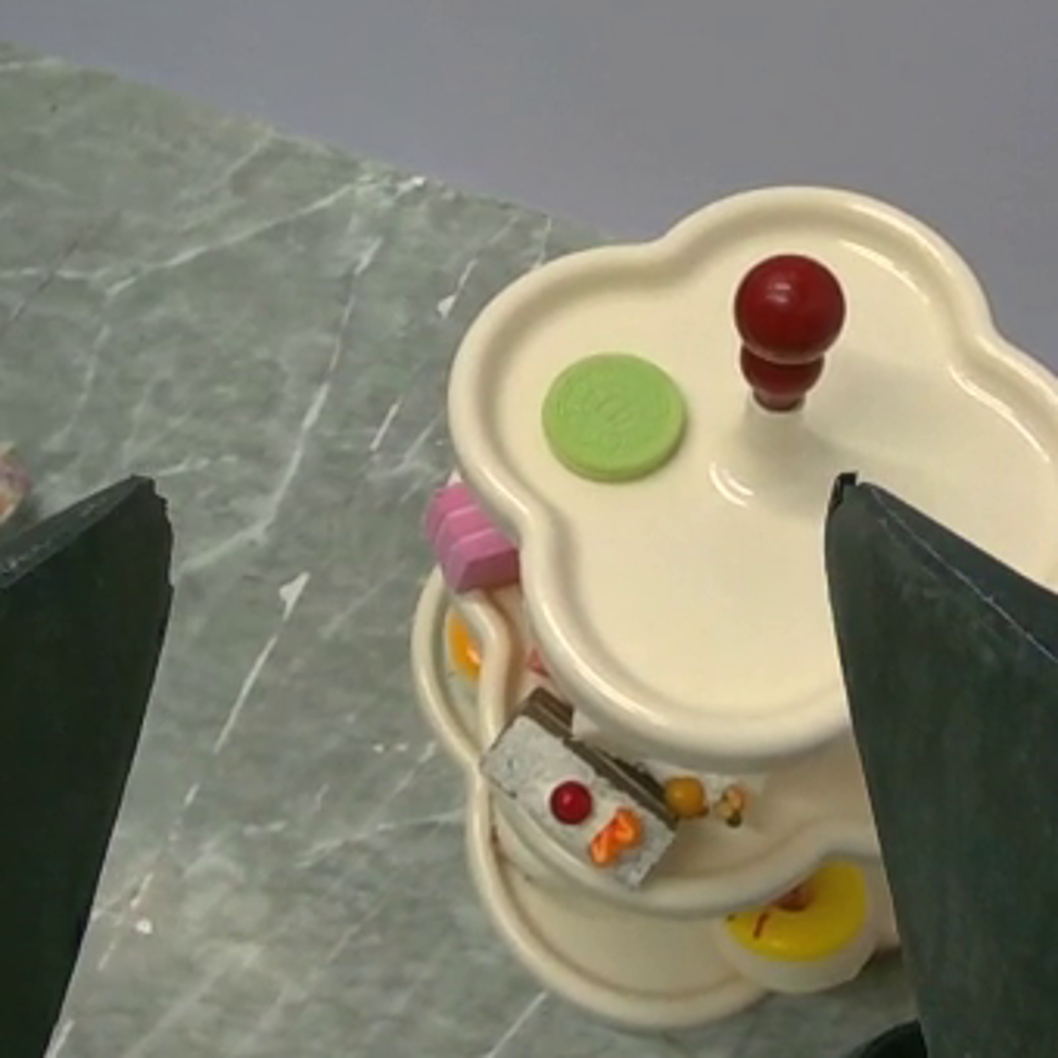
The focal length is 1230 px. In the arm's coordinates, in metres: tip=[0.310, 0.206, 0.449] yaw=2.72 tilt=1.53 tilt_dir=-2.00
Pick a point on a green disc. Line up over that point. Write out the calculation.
Green disc: at (617, 412)
Where the gripper would land: (481, 1054)
Offset right in the image: about 0.037 m
Offset up in the image: about 0.145 m
Image right, in the arm's axes = (cos(yaw), sin(yaw)) = (cos(2.72), sin(2.72)) = (-0.912, 0.409)
Image up, in the arm's axes = (-sin(yaw), cos(yaw)) = (-0.409, -0.912)
Move = offset right * image right + offset up * image up = 0.037 * (-0.912, 0.409) + 0.145 * (-0.409, -0.912) = (-0.093, -0.117) m
Target = tip + move = (0.310, 0.206) + (-0.093, -0.117) = (0.217, 0.089) m
Distance to move = sqrt((-0.093)^2 + (-0.117)^2) = 0.149 m
Lined up to begin with (within 0.02 m)? 0.149 >= 0.02, so no
